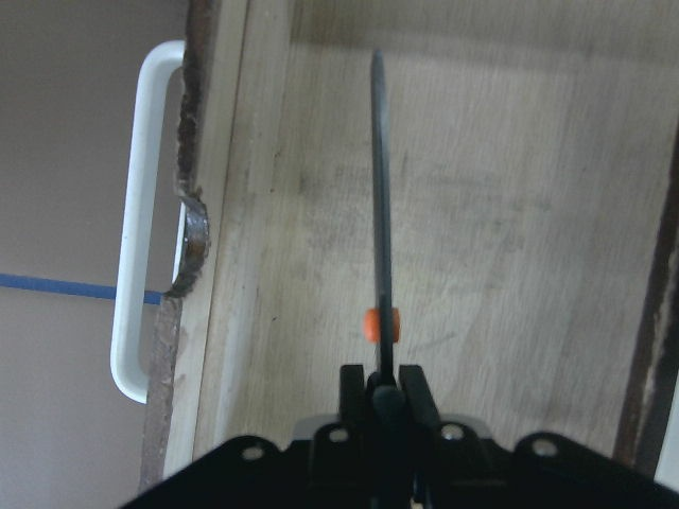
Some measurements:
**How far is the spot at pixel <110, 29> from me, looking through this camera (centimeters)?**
34.6 centimeters

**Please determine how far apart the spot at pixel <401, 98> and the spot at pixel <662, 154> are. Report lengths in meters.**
0.126 meters

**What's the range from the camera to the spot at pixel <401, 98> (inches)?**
9.3 inches

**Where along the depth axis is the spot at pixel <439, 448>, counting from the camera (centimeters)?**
10.2 centimeters

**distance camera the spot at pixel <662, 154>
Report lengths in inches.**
9.2 inches

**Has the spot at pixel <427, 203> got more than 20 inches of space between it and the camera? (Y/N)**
N

